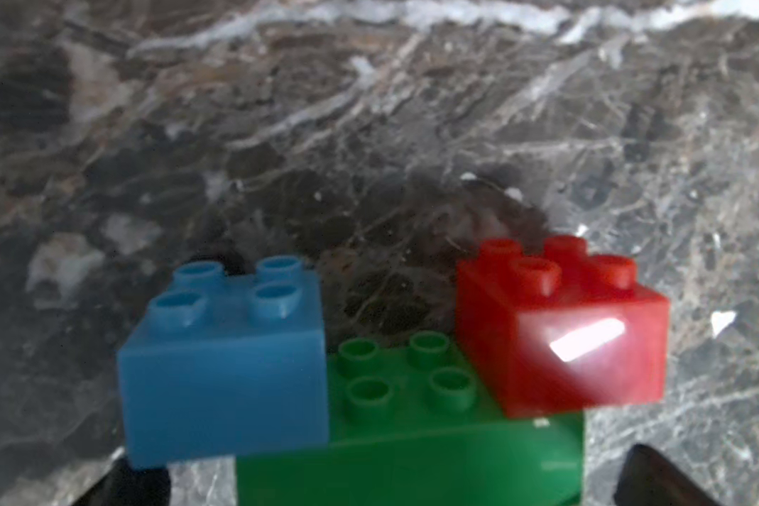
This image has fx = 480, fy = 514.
**Question:** Measure the width of the blue brick near <221, 367> from the image. No need to be exact.
**Answer:** roughly 3 cm

**Question:** How far off is the blue brick near <221, 367> from whoever took this picture? No need to be exact.
**Answer:** roughly 7 cm

**Question:** Give me the range from the camera to the green brick near <425, 465>. No need to be exact.
**Answer:** roughly 8 cm

